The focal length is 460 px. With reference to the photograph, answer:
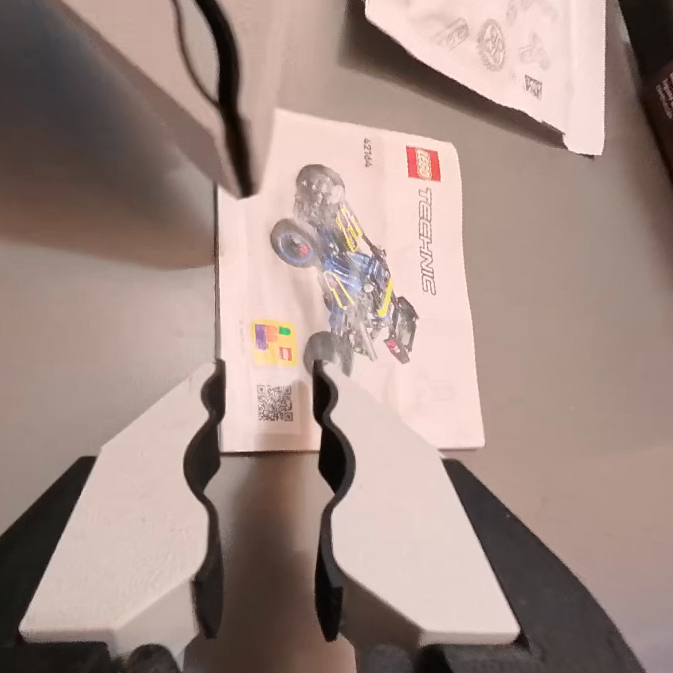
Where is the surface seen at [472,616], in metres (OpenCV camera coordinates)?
(0.019, 0.039, 0.063)

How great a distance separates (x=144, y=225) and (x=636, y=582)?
9.44 inches

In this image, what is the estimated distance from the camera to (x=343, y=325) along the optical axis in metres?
0.18

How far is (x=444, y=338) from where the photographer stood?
7.78 inches

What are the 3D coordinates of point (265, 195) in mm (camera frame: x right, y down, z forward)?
(-29, -52, 185)

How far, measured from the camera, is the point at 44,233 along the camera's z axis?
0.478ft

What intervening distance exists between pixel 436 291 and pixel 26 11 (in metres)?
0.18

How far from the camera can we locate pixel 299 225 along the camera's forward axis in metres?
0.19

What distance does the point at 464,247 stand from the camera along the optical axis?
21.7 centimetres

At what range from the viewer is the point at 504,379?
0.20 m

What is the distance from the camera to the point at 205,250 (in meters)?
0.17

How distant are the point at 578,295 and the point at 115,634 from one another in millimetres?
236

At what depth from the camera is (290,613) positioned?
0.14 metres

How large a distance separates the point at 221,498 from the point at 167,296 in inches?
2.79

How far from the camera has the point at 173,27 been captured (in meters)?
0.11

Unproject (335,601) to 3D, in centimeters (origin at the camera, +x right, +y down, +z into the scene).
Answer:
(0.0, 4.2, 6.9)
